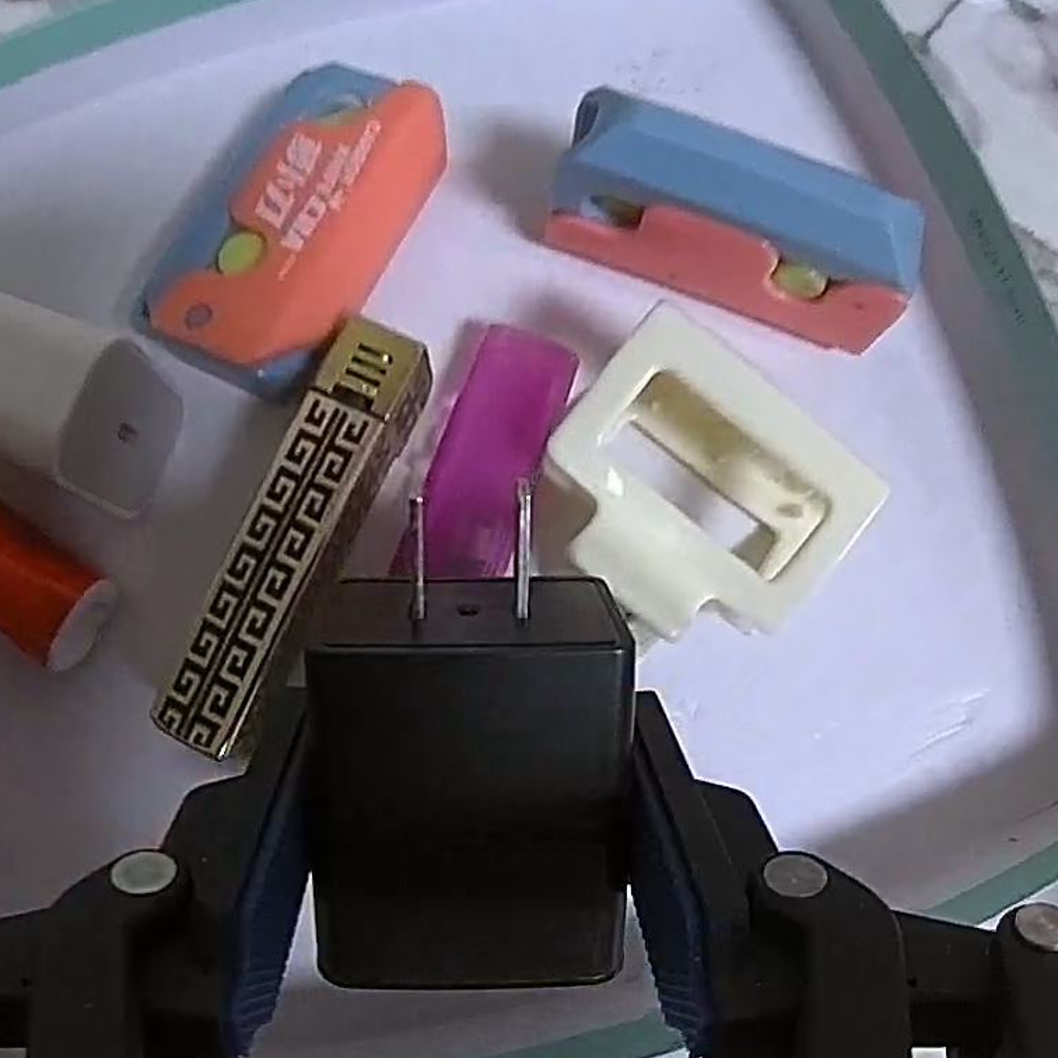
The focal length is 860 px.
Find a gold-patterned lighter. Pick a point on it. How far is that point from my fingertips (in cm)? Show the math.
Where the fingertips would meet: pixel (465, 723), depth ≈ 12.9 cm
Gold-patterned lighter: pixel (344, 437), depth ≈ 14.7 cm
Ahead = object depth - fingertip depth = 14.7 - 12.9 = 1.8 cm
Right of the fingertips ≈ -2.1 cm
Down from the fingertips ≈ -4.5 cm
Distance = sqrt(ahead^2 + right^2 + down^2) = sqrt(1.8^2 + (-2.1)^2 + (-4.5)^2) = 5.3 cm
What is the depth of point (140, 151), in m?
0.19
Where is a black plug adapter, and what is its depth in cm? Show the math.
Pixel: (469, 721)
Opposite edges: (311, 784), (631, 777)
Size in the image = sqrt((631 - 311)^2 + (784 - 777)^2) = 320 px
True size ≈ 3.8 cm
Distance = focal length * true size / size in the image = 860 * 3.8 / 320 = 10.2 cm
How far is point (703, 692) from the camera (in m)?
0.16
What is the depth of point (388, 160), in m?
0.16
